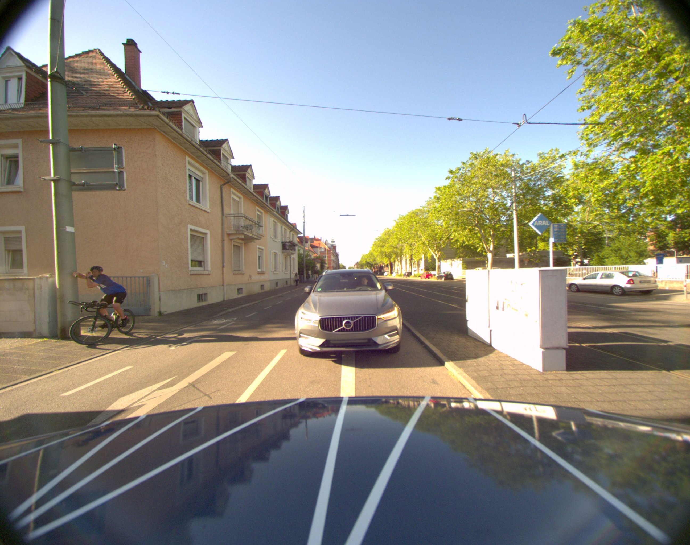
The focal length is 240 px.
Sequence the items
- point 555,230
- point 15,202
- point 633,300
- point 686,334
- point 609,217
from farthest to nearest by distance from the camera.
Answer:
point 609,217
point 555,230
point 633,300
point 15,202
point 686,334

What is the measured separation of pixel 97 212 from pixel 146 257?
98.8 inches

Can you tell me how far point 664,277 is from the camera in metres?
15.0

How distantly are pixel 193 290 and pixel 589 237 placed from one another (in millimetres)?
61431

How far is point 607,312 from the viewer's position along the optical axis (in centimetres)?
816

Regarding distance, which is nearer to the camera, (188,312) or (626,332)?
(626,332)

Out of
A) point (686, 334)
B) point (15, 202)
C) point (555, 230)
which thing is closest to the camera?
point (686, 334)

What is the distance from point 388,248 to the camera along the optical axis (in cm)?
7150

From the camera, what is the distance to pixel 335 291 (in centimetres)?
731

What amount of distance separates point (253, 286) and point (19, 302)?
40.9ft

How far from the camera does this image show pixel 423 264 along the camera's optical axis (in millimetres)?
68656

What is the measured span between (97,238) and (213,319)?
17.2 feet

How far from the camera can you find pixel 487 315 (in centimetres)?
437

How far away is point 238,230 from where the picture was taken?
16.4 m

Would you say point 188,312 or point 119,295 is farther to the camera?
point 188,312

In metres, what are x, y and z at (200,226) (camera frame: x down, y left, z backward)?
(-2.38, 7.20, -12.00)

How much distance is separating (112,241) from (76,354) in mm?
5659

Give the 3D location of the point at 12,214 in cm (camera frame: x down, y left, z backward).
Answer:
(-229, 1269, -920)

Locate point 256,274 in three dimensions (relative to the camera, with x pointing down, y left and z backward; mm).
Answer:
(-48, 7089, -19045)

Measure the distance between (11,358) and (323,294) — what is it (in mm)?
6488

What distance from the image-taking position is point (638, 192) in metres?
12.8

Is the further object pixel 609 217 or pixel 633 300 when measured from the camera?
pixel 609 217

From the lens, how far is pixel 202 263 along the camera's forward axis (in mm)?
12456
